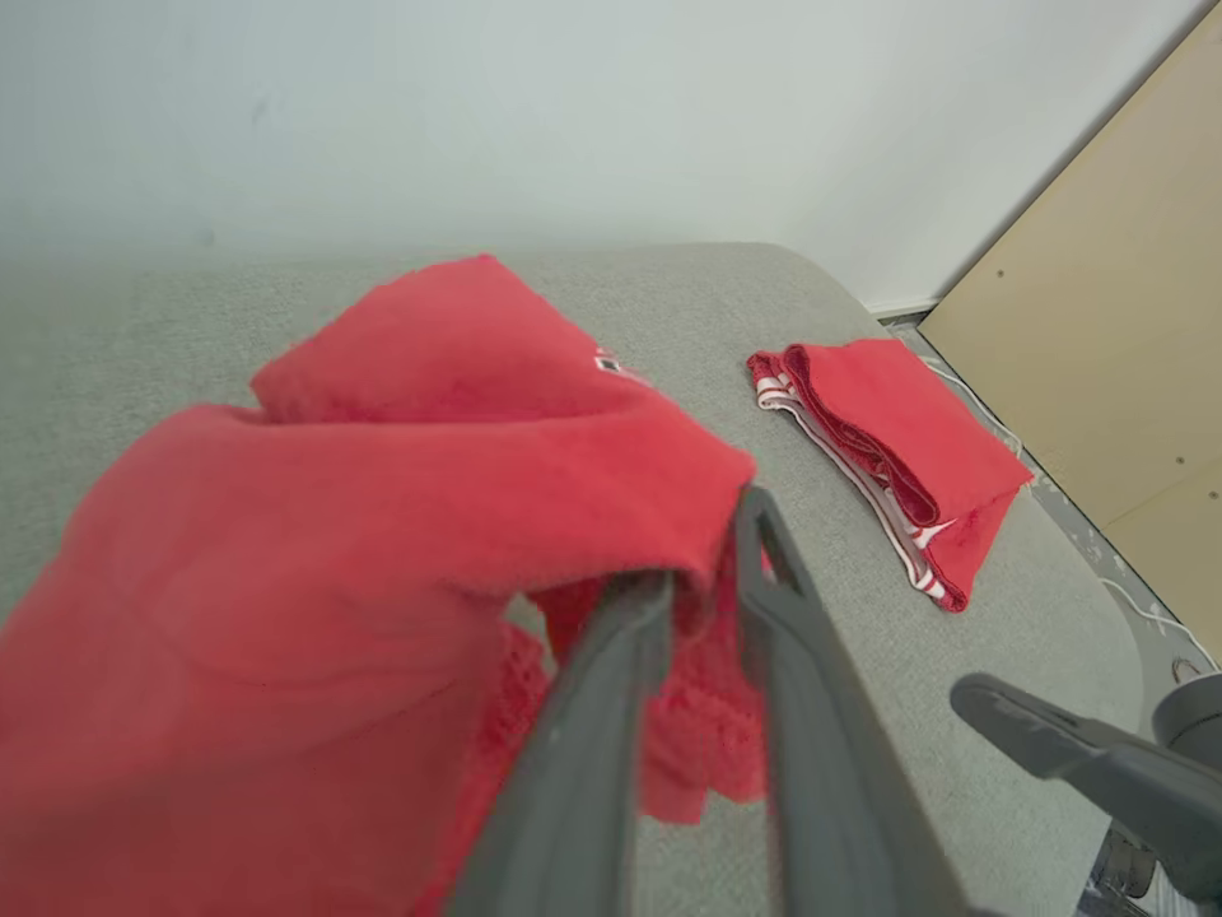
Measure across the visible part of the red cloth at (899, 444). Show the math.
Physical size ≈ 17.2 cm
Endpoints: (814, 345), (990, 550)
Size in pixels = √((990 - 814)² + (550 - 345)²) = 270 px
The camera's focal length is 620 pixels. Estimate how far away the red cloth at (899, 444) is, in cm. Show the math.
Distance from the camera = focal length · physical size / size in pixels = 620 · 17.2 / 270 = 39.5 cm
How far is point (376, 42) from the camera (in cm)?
34.9
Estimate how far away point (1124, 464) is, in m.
1.120
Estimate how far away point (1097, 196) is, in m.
1.065
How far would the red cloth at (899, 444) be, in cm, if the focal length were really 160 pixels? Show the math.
Distance from the camera = focal length · physical size / size in pixels = 160 · 17.2 / 270 = 10.2 cm
